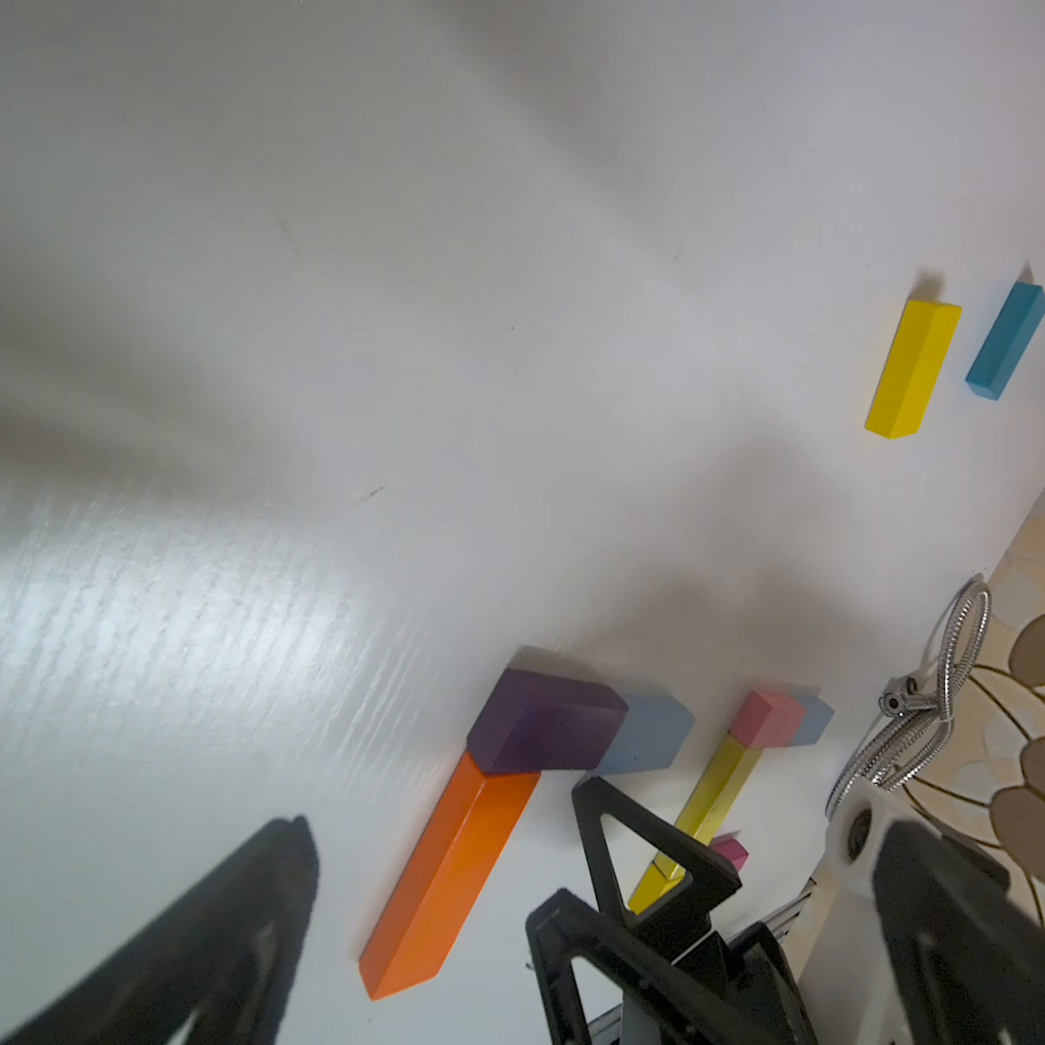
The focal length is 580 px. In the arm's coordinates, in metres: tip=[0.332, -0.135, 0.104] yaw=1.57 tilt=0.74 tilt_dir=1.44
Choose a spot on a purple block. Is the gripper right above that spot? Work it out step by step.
Purple block: at (549, 720)
Going straight down, the gripper lands at: (371, 588)
Offset right in the picture: about 0.042 m
Offset up in the picture: about -0.067 m
Picture right, in the arm's axes = (cos(yaw), sin(yaw)) = (cos(1.57), sin(1.57)) = (0.001, 1.000)
Picture up, in the arm's axes = (-sin(yaw), cos(yaw)) = (-1.000, 0.001)
Move = offset right * picture right + offset up * picture up = 0.042 * (0.001, 1.000) + (-0.067) * (-1.000, 0.001) = (0.067, 0.042) m
New position = tip + move = (0.332, -0.135) + (0.067, 0.042) = (0.399, -0.093) m
Length of the move = sqrt(0.067^2 + 0.042^2) = 0.079 m
Lined up (within 0.02 m)? 0.079 >= 0.02, so no
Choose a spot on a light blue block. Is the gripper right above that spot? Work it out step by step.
Light blue block: at (1025, 306)
Going straight down, the gripper lands at: (371, 588)
Offset right in the picture: about 0.389 m
Offset up in the picture: about 0.011 m
Picture right, in the arm's axes = (cos(yaw), sin(yaw)) = (cos(1.57), sin(1.57)) = (0.001, 1.000)
Picture up, in the arm's axes = (-sin(yaw), cos(yaw)) = (-1.000, 0.001)
Move = offset right * picture right + offset up * picture up = 0.389 * (0.001, 1.000) + 0.011 * (-1.000, 0.001) = (-0.011, 0.389) m
New position = tip + move = (0.332, -0.135) + (-0.011, 0.389) = (0.321, 0.254) m
Length of the move = sqrt((-0.011)^2 + 0.389^2) = 0.389 m
Lined up (within 0.02 m)? 0.389 >= 0.02, so no
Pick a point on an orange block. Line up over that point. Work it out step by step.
Orange block: at (479, 807)
Going straight down, the gripper lands at: (371, 588)
Offset right in the picture: about 0.014 m
Offset up in the picture: about -0.089 m
Picture right, in the arm's axes = (cos(yaw), sin(yaw)) = (cos(1.57), sin(1.57)) = (0.001, 1.000)
Picture up, in the arm's axes = (-sin(yaw), cos(yaw)) = (-1.000, 0.001)
Move = offset right * picture right + offset up * picture up = 0.014 * (0.001, 1.000) + (-0.089) * (-1.000, 0.001) = (0.089, 0.014) m
New position = tip + move = (0.332, -0.135) + (0.089, 0.014) = (0.421, -0.121) m
Length of the move = sqrt(0.089^2 + 0.014^2) = 0.090 m
Lined up to begin with (within 0.02 m)? 0.090 >= 0.02, so no
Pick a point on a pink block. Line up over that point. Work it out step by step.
Pink block: at (769, 716)
Going straight down, the gripper lands at: (371, 588)
Offset right in the picture: about 0.194 m
Offset up in the picture: about -0.178 m
Picture right, in the arm's axes = (cos(yaw), sin(yaw)) = (cos(1.57), sin(1.57)) = (0.001, 1.000)
Picture up, in the arm's axes = (-sin(yaw), cos(yaw)) = (-1.000, 0.001)
Move = offset right * picture right + offset up * picture up = 0.194 * (0.001, 1.000) + (-0.178) * (-1.000, 0.001) = (0.178, 0.194) m
New position = tip + move = (0.332, -0.135) + (0.178, 0.194) = (0.510, 0.059) m
Length of the move = sqrt(0.178^2 + 0.194^2) = 0.263 m
Lined up to begin with (within 0.02 m)? 0.263 >= 0.02, so no
